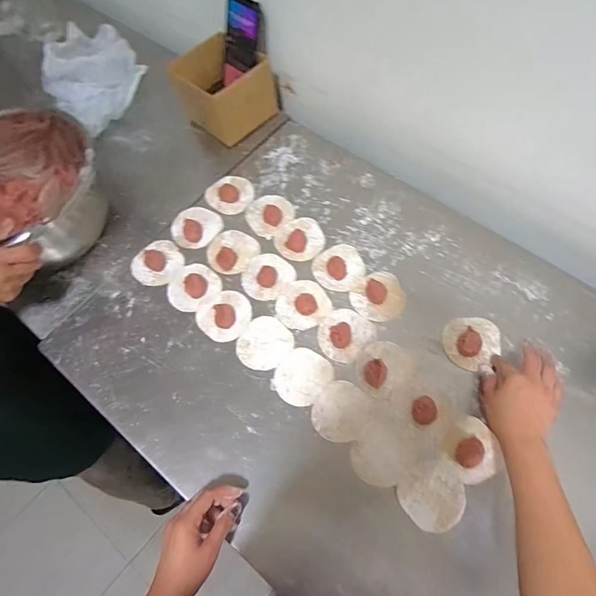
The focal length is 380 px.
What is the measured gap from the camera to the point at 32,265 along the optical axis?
54.9cm

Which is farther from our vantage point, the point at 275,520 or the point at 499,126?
the point at 499,126

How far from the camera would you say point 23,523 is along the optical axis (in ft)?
4.155

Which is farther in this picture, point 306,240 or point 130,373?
point 306,240

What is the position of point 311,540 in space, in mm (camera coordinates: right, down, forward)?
(17, 305, 446)

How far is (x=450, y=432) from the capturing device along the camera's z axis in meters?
0.476

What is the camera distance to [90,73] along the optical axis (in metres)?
0.786

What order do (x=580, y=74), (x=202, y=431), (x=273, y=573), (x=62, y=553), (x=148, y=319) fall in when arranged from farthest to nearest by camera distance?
(x=62, y=553) → (x=580, y=74) → (x=148, y=319) → (x=202, y=431) → (x=273, y=573)

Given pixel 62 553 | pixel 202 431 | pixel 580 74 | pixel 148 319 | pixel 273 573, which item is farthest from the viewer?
pixel 62 553

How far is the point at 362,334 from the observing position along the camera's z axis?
22.17 inches

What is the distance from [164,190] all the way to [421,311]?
51.9 centimetres

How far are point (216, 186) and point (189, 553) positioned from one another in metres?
0.570

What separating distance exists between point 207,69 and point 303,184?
0.286 m

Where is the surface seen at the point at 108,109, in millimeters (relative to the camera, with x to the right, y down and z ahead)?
(-361, -356, 795)

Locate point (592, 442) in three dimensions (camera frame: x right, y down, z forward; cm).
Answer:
(39.0, 19.2, 46.1)

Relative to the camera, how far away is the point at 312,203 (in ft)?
2.250

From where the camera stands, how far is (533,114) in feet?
2.399

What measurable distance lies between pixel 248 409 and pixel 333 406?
121 mm

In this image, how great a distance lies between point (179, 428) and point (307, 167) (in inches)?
19.63

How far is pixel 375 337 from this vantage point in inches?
22.04

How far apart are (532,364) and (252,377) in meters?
0.375

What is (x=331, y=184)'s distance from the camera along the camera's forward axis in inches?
27.50

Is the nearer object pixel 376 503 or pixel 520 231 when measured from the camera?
pixel 376 503
